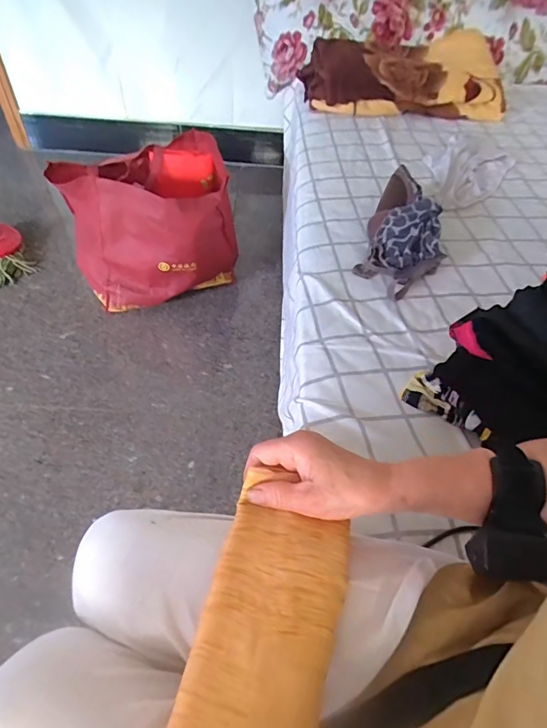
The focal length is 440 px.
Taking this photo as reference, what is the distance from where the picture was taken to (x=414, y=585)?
316 millimetres

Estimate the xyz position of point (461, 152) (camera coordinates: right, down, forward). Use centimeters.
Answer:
(40.2, -45.2, 93.0)

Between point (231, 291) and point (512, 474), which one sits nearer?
point (512, 474)

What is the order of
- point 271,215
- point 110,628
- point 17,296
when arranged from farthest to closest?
point 271,215 > point 17,296 > point 110,628

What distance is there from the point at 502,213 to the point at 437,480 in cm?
69.9

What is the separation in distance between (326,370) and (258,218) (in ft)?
3.257

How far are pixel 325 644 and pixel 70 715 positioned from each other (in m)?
0.166

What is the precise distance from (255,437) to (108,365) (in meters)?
0.423

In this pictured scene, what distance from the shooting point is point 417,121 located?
107.3 centimetres

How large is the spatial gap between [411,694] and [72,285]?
4.198 ft

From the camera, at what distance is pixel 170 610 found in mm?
318

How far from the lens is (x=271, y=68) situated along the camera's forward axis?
4.613 ft

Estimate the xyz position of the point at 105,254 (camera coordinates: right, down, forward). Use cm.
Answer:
(-43.1, -28.2, 111.9)

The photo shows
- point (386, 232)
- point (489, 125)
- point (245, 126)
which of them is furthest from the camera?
point (245, 126)

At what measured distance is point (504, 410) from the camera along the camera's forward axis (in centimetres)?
49.1

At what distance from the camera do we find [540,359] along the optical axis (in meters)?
0.478

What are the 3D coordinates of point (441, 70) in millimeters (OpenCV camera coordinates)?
(435, -760, 1124)

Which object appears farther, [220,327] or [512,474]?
[220,327]

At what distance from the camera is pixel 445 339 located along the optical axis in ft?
2.022

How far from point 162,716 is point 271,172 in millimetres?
1857

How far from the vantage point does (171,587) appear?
32.4 cm

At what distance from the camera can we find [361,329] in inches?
24.58

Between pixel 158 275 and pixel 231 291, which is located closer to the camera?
pixel 158 275
